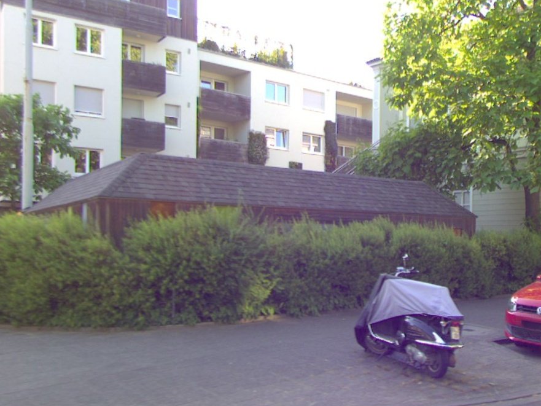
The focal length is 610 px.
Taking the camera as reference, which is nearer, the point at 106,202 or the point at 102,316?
the point at 102,316

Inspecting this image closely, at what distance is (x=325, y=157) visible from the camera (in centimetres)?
4122

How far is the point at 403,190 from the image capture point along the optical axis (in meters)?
15.5

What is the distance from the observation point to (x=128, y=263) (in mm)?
9687

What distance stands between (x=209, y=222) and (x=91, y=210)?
224 cm

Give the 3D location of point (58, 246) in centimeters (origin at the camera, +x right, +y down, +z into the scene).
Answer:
(-330, 67, 987)

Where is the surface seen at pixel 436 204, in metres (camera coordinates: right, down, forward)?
(4.33, 0.03, 15.61)

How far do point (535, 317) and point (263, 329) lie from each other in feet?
13.0

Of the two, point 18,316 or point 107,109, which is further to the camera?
point 107,109

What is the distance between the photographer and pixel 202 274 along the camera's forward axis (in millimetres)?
9742

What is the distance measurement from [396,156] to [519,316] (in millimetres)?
10415

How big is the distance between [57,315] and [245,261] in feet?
9.99

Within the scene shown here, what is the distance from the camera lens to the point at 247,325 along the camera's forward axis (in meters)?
9.71

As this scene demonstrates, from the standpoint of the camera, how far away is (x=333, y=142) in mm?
41344

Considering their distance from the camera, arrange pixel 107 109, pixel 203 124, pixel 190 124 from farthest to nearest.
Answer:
pixel 203 124 > pixel 190 124 > pixel 107 109

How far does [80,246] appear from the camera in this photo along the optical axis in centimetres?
992

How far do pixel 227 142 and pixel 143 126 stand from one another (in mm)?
6589

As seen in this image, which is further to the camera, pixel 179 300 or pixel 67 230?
pixel 67 230

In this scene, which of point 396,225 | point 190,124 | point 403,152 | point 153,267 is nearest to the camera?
point 153,267

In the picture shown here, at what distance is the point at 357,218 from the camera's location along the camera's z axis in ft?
44.5

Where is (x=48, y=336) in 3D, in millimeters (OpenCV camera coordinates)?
(-3237, 1887, 9177)

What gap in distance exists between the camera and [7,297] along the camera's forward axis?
400 inches

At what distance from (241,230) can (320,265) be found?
5.52ft
